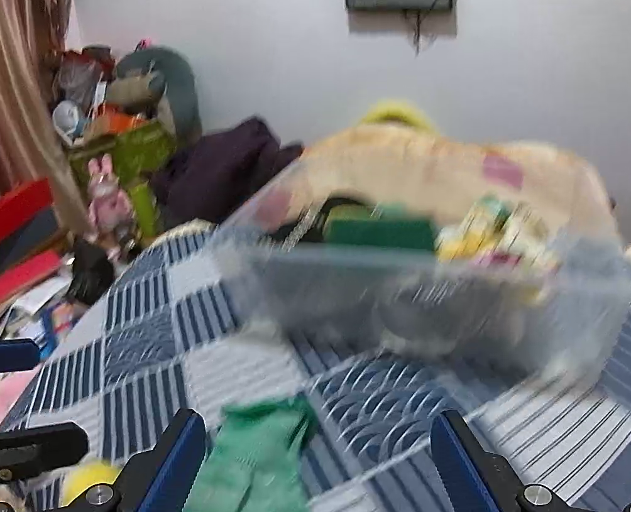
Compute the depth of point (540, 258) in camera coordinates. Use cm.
18.9 cm.

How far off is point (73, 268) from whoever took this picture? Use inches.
27.3 in.

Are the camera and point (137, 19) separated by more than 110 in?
No.

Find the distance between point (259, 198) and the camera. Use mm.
297 mm.

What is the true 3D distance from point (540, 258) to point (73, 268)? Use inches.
31.6 in.

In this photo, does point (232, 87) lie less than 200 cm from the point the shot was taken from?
Yes.

